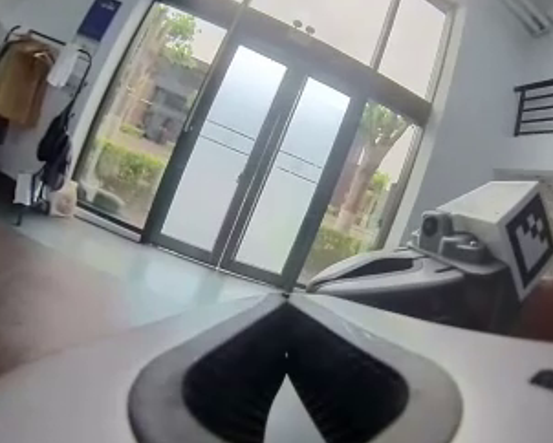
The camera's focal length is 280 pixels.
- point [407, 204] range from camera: 10 feet
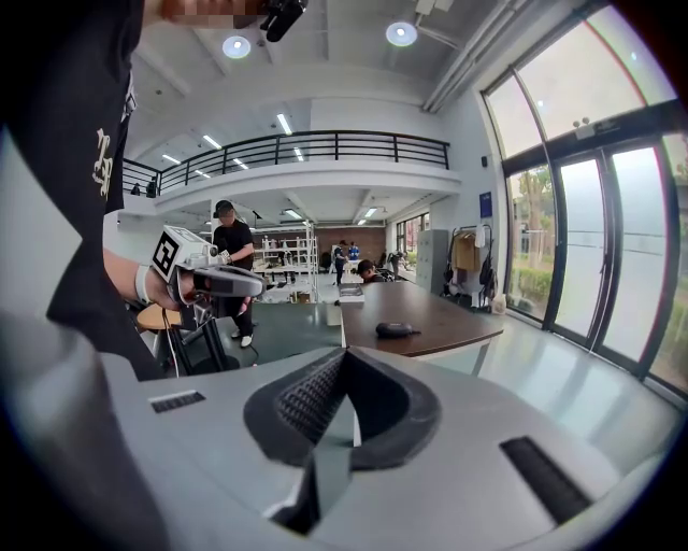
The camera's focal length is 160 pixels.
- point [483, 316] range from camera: 7 feet
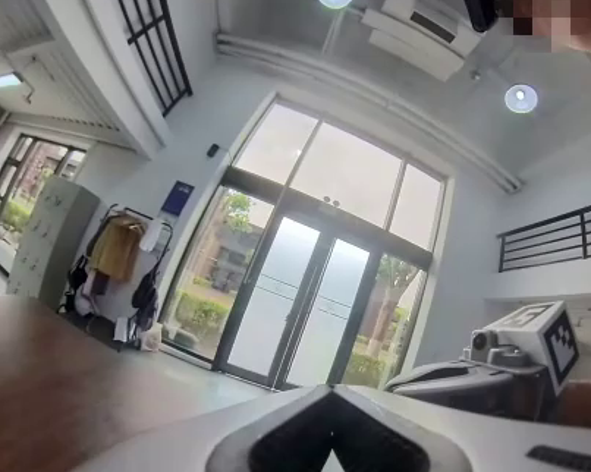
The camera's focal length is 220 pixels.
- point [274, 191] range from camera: 11 feet
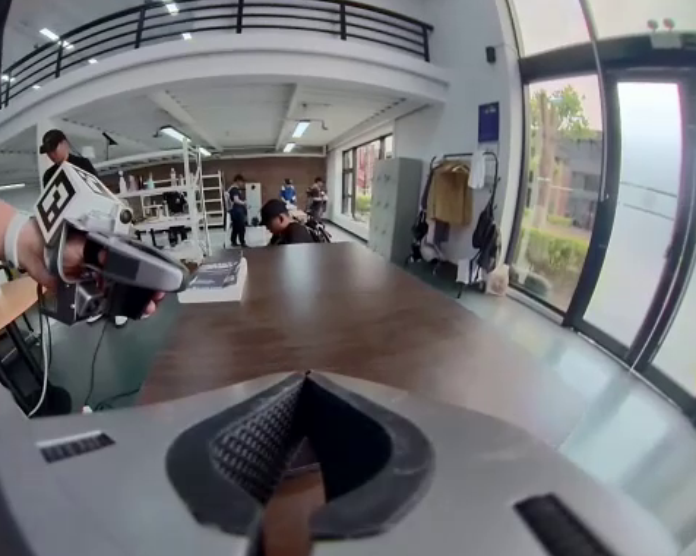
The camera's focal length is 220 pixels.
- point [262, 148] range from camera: 14 feet
